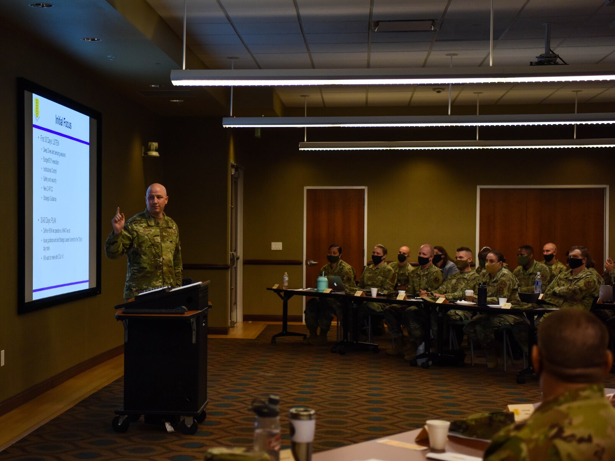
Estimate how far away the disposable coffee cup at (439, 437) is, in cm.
230.1
